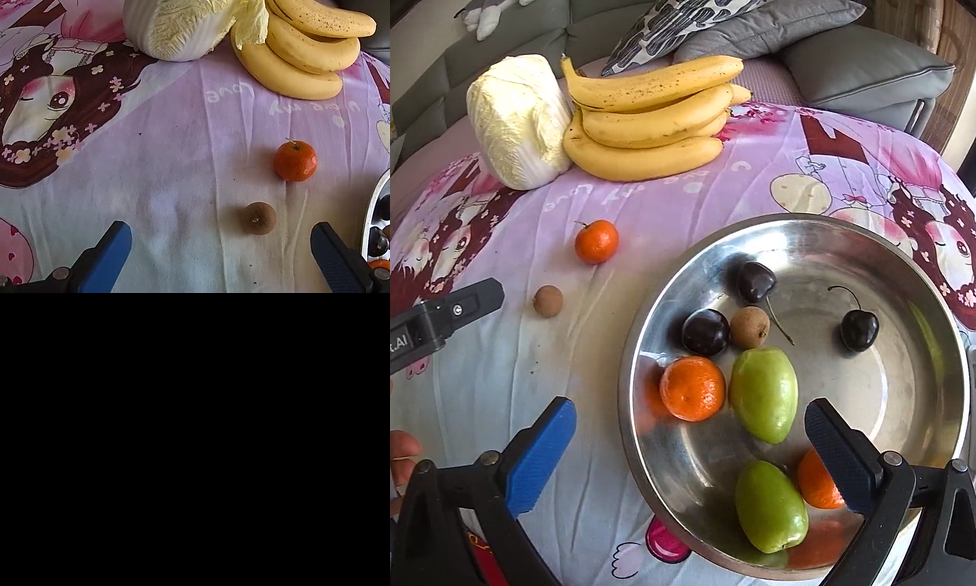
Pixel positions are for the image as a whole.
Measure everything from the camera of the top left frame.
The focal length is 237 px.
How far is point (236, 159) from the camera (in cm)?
19.7
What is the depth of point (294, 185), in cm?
20.0
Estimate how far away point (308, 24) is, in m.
0.203
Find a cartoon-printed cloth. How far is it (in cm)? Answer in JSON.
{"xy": [158, 188], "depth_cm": 17.0}
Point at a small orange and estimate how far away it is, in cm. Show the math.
Position in the image: (295, 161)
Edge pixels: (280, 146), (310, 177)
Apparent span = √((310 - 280)² + (177 - 146)²) = 43 px
Real span ≈ 3.6 cm
Depth = focal length · real span / apparent span = 237 · 3.6 / 43 = 19.8 cm
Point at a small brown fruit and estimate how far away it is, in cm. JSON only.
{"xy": [258, 219], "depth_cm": 16.1}
